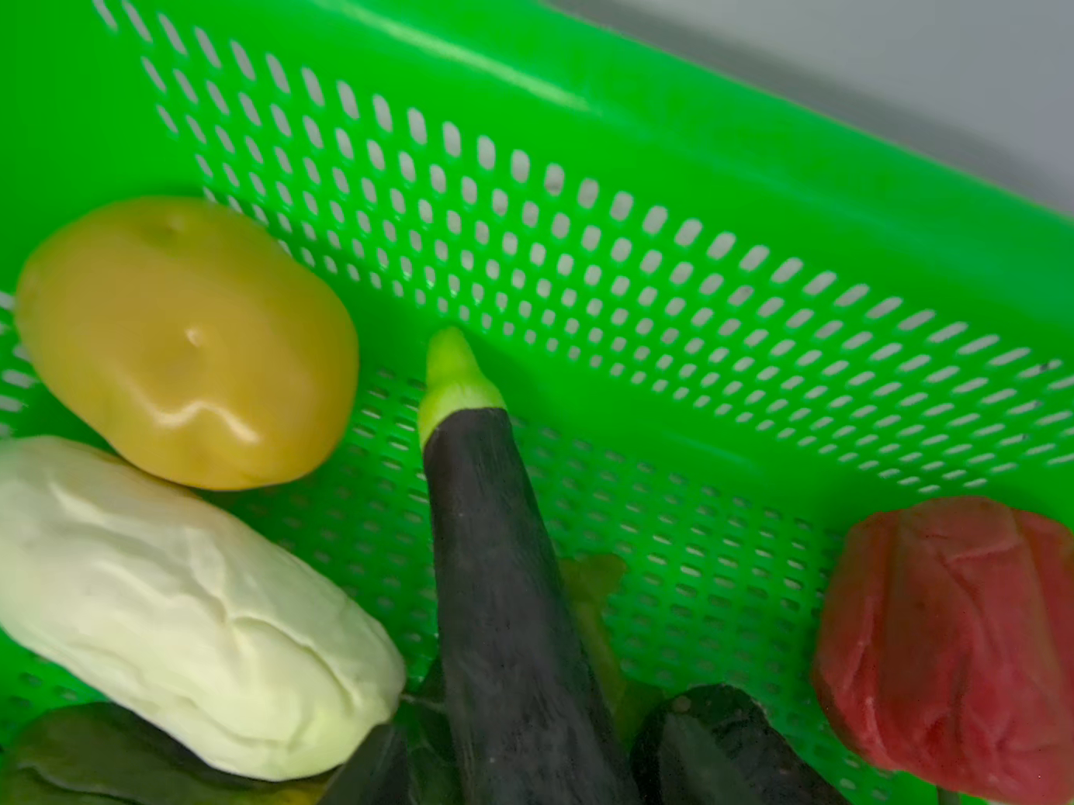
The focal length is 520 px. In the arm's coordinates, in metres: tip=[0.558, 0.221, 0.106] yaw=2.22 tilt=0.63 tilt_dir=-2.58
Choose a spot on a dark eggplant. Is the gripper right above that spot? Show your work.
Dark eggplant: at (501, 563)
Where the gripper would land: (517, 713)
Offset right in the image ≈ -0.004 m
Offset up in the image ≈ 0.029 m
Image right, in the arm's axes = (cos(yaw), sin(yaw)) = (cos(2.22), sin(2.22)) = (-0.605, 0.797)
Image up, in the arm's axes = (-sin(yaw), cos(yaw)) = (-0.797, -0.605)
Move = offset right × image right + offset up × image up = -0.004 × (-0.605, 0.797) + 0.029 × (-0.797, -0.605) = (-0.021, -0.021) m
New position = tip + move = (0.558, 0.221) + (-0.021, -0.021) = (0.537, 0.200) m
Distance to move = √((-0.021)² + (-0.021)²) = 0.030 m
Lined up (within 0.02 m)? 0.030 ≥ 0.02, so no
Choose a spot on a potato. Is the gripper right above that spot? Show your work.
Potato: at (187, 346)
Where the gripper would land: (517, 713)
Offset right in the image ≈ -0.078 m
Offset up in the image ≈ 0.078 m
Image right, in the arm's axes = (cos(yaw), sin(yaw)) = (cos(2.22), sin(2.22)) = (-0.605, 0.797)
Image up, in the arm's axes = (-sin(yaw), cos(yaw)) = (-0.797, -0.605)
Move = offset right × image right + offset up × image up = -0.078 × (-0.605, 0.797) + 0.078 × (-0.797, -0.605) = (-0.015, -0.109) m
New position = tip + move = (0.558, 0.221) + (-0.015, -0.109) = (0.543, 0.112) m
Distance to move = √((-0.015)² + (-0.109)²) = 0.110 m
Lined up (within 0.02 m)? 0.110 ≥ 0.02, so no
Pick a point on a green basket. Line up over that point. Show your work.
Green basket: at (680, 282)
Where the gripper would land: (517, 713)
Offset right in the image ≈ 0.038 m
Offset up in the image ≈ 0.091 m
Image right, in the arm's axes = (cos(yaw), sin(yaw)) = (cos(2.22), sin(2.22)) = (-0.605, 0.797)
Image up, in the arm's axes = (-sin(yaw), cos(yaw)) = (-0.797, -0.605)
Move = offset right × image right + offset up × image up = 0.038 × (-0.605, 0.797) + 0.091 × (-0.797, -0.605) = (-0.096, -0.025) m
New position = tip + move = (0.558, 0.221) + (-0.096, -0.025) = (0.462, 0.196) m
Distance to move = √((-0.096)² + (-0.025)²) = 0.099 m
Lined up before the move (within 0.02 m)? 0.099 ≥ 0.02, so no
